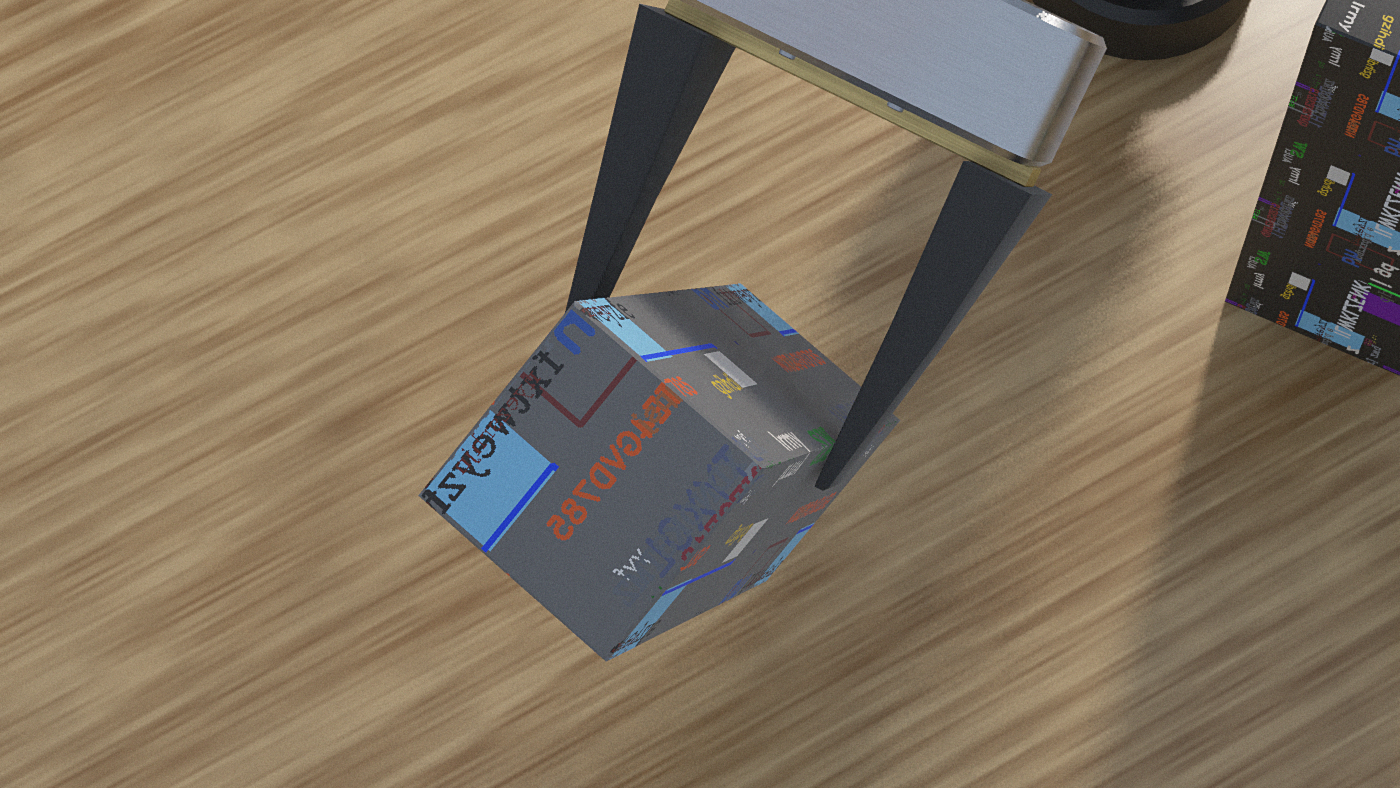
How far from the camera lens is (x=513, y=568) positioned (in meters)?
0.929

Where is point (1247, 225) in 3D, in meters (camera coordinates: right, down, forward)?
(0.201, -0.062, 1.300)

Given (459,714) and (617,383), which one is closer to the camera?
(617,383)

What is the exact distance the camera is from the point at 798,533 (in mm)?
1098

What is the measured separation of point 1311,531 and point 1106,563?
0.074 meters

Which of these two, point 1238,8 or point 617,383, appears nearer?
point 617,383

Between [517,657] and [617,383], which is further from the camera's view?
[517,657]

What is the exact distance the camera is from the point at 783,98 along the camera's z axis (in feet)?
4.335

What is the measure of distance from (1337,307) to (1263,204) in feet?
0.206

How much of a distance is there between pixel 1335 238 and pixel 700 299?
0.272 metres

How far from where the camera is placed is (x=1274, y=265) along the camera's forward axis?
124.6cm

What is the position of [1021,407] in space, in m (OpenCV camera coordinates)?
(0.116, 0.005, 1.272)

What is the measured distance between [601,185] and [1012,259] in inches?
12.52

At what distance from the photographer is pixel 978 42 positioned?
966mm

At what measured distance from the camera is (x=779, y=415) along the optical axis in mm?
982

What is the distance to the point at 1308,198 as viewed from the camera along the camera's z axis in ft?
3.914

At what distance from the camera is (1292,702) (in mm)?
1229
